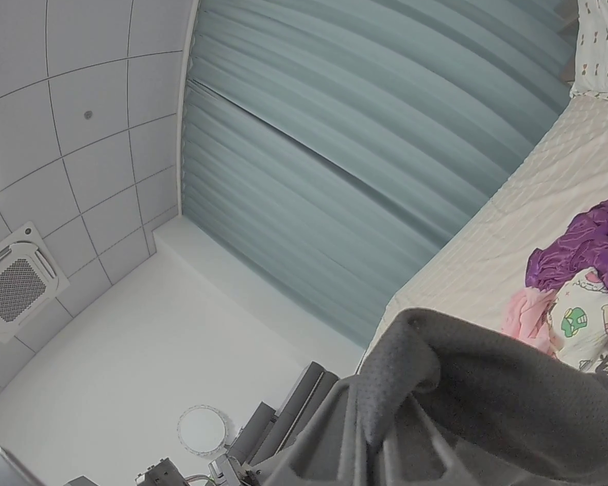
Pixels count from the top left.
**Question:** Quick one: depth of the point at 417,151 in m? Answer in JSON.
**Answer:** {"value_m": 1.46}

**Question:** Quick one: depth of the point at 200,337 in m? Answer in JSON.
**Answer:** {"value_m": 2.90}

**Question:** Quick one: depth of the point at 164,231 in m? Answer in JSON.
**Answer:** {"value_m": 3.21}

**Question:** Quick one: depth of the point at 224,48 in m? Answer in JSON.
**Answer:** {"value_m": 1.80}

